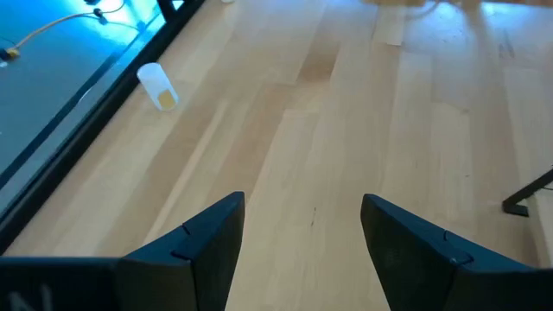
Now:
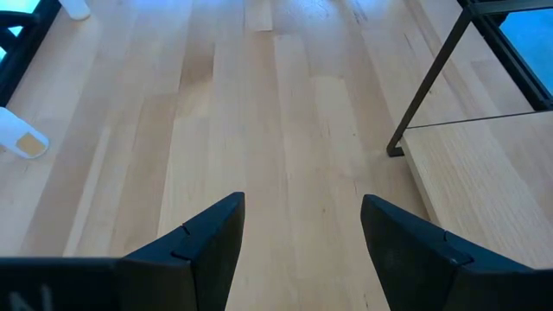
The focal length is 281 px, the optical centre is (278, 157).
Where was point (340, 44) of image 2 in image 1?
[474, 76]
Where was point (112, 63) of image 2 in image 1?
[243, 45]
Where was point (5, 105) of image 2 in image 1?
[156, 61]
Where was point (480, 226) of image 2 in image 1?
out of view
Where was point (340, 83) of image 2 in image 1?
[464, 117]
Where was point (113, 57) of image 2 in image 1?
[245, 40]
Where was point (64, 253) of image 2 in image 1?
[167, 198]
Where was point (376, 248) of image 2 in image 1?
on the gripper
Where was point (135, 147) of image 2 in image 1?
[245, 125]
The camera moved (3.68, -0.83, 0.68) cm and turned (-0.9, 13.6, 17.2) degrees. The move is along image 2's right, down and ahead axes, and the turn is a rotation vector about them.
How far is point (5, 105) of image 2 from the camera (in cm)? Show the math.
Match in image 1: (156, 61)
Lens distortion: small
Corrected for the turn = (156, 61) rotated by (0.9, -13.6, -17.2) degrees = (36, 98)
Parallax in x = 36 - 5 = 31 px
Pixels from centre = 36 - 278 = -242 px
Depth = (focal length * move right - pixels from centre * move ahead) / parallax = (281 * 3.68 - (-242) * 0.68) / 31 = (1034.08 - (-164.56)) / 31 = 1198.64 / 31 = 38.7 cm
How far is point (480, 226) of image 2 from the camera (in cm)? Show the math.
Match in image 1: out of view, so can't triangulate
Estimated depth ~ 24.1 cm
